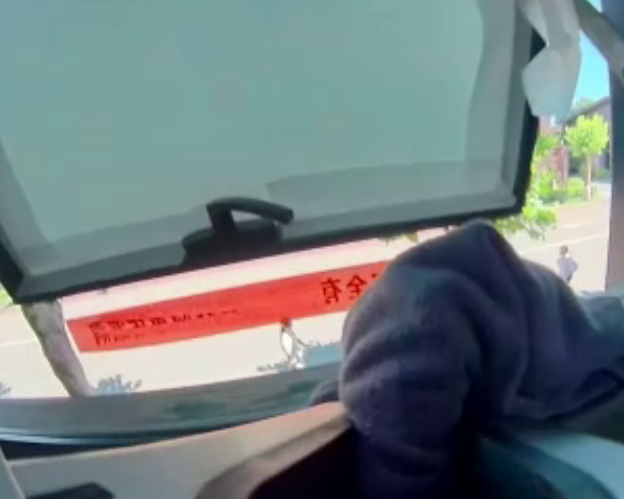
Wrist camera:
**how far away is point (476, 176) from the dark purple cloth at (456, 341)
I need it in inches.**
Roughly 14.7 inches in a straight line.

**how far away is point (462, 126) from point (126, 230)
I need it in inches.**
Roughly 18.3 inches in a straight line.

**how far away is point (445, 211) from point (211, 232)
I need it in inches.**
Roughly 11.8 inches in a straight line.

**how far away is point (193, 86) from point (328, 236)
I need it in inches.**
Roughly 9.1 inches in a straight line.

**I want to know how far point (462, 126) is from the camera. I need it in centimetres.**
Roughly 34.5 centimetres.

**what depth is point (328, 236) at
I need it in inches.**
The camera is 15.2 inches from point (328, 236).

